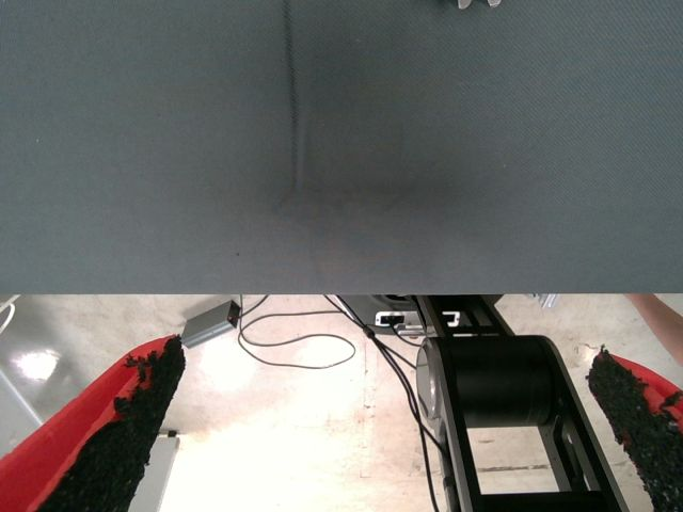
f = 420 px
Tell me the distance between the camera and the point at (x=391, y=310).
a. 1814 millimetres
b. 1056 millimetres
b
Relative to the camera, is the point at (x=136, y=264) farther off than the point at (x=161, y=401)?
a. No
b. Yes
b
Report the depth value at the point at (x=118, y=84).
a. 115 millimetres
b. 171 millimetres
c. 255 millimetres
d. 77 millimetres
b
